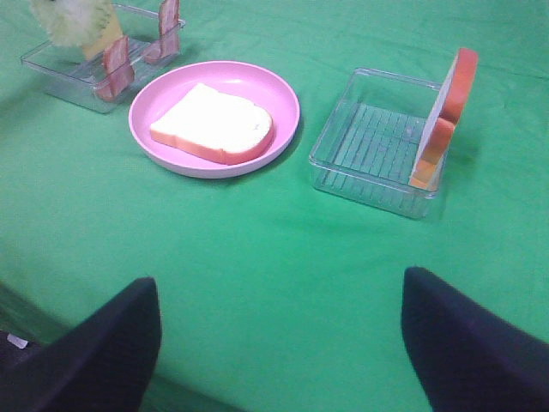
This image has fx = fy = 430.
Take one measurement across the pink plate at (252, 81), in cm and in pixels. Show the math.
Physical size ≈ 20.1 cm
Edge pixels: (129, 119), (298, 119)
Size in the image = 298 - 129 = 169 px
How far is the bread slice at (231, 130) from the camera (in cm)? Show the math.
Physical size ≈ 12.9 cm
Edge pixels: (170, 109), (268, 143)
Size in the image = sqrt((268 - 170)^2 + (143 - 109)^2) = 104 px
Distance = focal length * physical size / size in the image = 430 * 12.9 / 104 = 53.3 cm
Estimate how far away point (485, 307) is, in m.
0.383
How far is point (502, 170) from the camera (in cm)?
49.6
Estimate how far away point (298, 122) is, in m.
0.515
